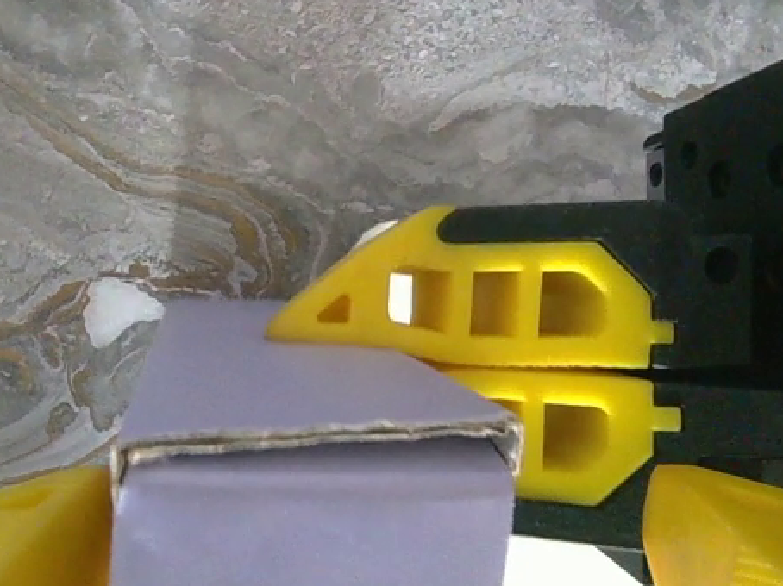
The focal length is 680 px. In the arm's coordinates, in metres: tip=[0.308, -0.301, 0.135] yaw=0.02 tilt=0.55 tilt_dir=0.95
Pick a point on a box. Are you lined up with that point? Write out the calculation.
Box: pixel (316, 493)
Where the gripper would land: (385, 507)
Gap right in the image ≈ -0.016 m
Gap up in the image ≈ 0.012 m
Image right, in the arm's axes = (cos(yaw), sin(yaw)) = (cos(0.02), sin(0.02)) = (1.000, 0.020)
Image up, in the arm's axes = (-sin(yaw), cos(yaw)) = (-0.020, 1.000)
Move = gap right × image right + gap up × image up = -0.016 × (1.000, 0.020) + 0.012 × (-0.020, 1.000) = (-0.016, 0.012) m
Goal = tip + move = (0.308, -0.301) + (-0.016, 0.012) = (0.292, -0.289) m
Distance to move = √((-0.016)² + 0.012²) = 0.02000 m
Lined up (within 0.02 m)? 0.02000 ≥ 0.02, so no
